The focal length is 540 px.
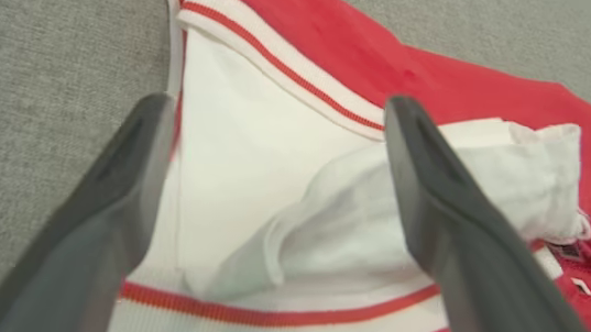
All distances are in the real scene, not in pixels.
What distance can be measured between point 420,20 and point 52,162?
0.647 ft

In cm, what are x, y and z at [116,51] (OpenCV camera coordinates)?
(-5.9, -3.8, 17.2)

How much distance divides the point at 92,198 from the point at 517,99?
0.732 ft

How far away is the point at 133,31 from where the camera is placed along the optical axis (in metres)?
0.18

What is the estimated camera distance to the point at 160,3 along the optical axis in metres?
0.19

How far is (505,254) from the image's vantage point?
0.262 feet

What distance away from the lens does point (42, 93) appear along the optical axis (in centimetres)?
15.3

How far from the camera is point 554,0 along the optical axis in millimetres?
379

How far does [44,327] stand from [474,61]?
255mm

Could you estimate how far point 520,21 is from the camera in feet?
1.08

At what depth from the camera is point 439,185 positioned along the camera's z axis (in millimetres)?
90

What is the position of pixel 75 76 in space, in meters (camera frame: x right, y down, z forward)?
(-0.068, -0.028, 0.161)

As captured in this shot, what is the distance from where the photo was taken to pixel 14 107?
147 millimetres

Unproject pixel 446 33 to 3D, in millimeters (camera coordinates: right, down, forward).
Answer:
(78, -69, 278)

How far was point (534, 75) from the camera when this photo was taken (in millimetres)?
304
